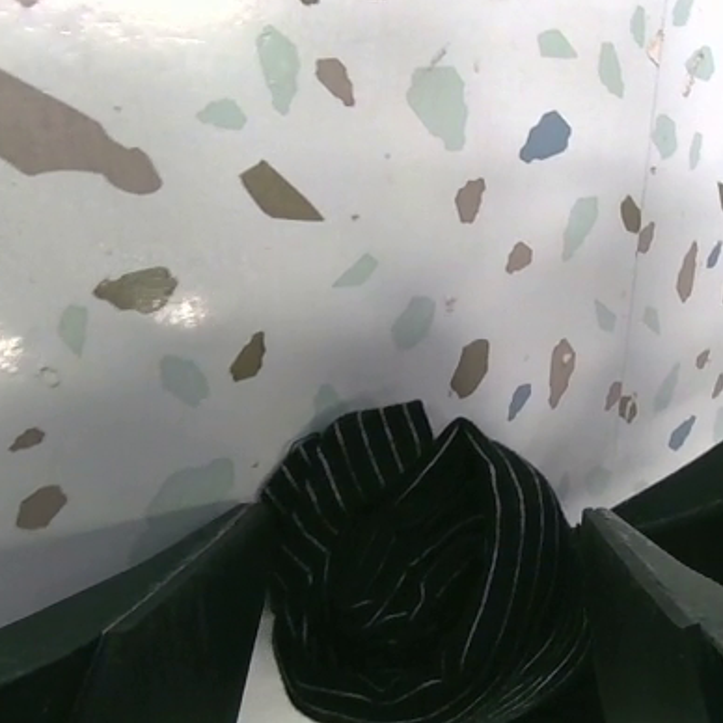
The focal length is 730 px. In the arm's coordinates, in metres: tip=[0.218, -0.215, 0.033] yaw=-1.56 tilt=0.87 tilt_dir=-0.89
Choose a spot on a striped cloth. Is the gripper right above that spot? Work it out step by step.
Striped cloth: pixel (427, 595)
Going straight down, the gripper lands at: (409, 517)
Offset right in the picture: about -0.004 m
Offset up in the picture: about -0.011 m
Picture right, in the arm's axes = (cos(yaw), sin(yaw)) = (cos(-1.56), sin(-1.56)) = (0.011, -1.000)
Picture up, in the arm's axes = (-sin(yaw), cos(yaw)) = (1.000, 0.011)
Move = offset right * picture right + offset up * picture up = -0.004 * (0.011, -1.000) + (-0.011) * (1.000, 0.011) = (-0.011, 0.004) m
New position = tip + move = (0.218, -0.215) + (-0.011, 0.004) = (0.207, -0.211) m
Distance to move = sqrt((-0.011)^2 + 0.004^2) = 0.012 m
Lined up (within 0.02 m)? 0.012 < 0.02, so yes
